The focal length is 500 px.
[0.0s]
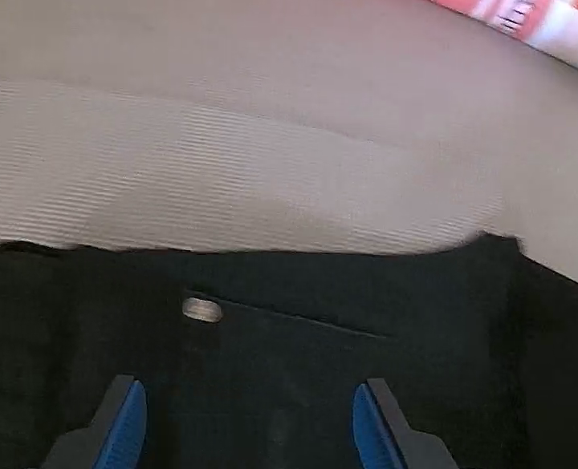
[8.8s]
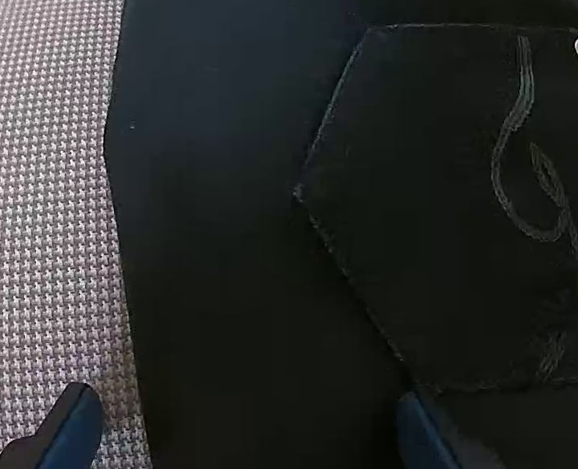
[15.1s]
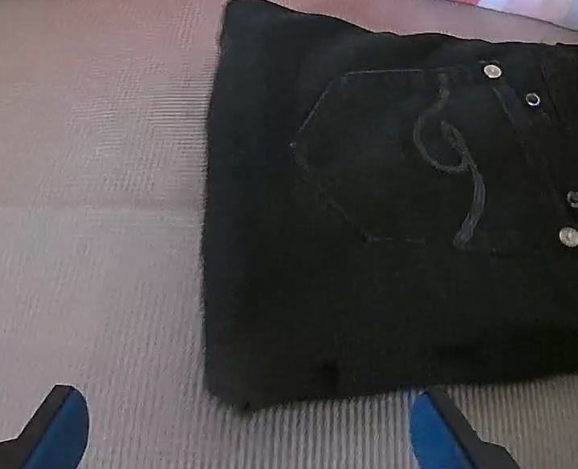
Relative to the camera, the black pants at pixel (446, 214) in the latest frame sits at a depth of two hundred seven millimetres.
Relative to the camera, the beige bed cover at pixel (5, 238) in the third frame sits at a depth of two hundred sixteen millimetres.
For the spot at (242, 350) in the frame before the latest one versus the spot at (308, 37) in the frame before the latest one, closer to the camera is the spot at (242, 350) in the frame before the latest one.
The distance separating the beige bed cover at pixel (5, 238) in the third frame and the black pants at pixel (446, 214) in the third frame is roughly two hundred ten millimetres.
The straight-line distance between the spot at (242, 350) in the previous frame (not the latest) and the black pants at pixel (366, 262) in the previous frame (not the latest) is thirty-nine millimetres.
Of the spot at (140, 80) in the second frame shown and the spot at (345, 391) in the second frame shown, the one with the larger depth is the spot at (140, 80) in the second frame shown.
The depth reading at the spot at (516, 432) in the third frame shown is one hundred seventy-six millimetres.
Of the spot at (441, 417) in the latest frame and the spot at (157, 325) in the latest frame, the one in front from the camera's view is the spot at (441, 417) in the latest frame.
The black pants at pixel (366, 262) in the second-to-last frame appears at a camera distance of one hundred twenty-seven millimetres.
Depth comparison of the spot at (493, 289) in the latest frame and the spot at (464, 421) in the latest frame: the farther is the spot at (493, 289) in the latest frame.
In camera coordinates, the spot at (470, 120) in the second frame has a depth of one hundred forty-four millimetres.
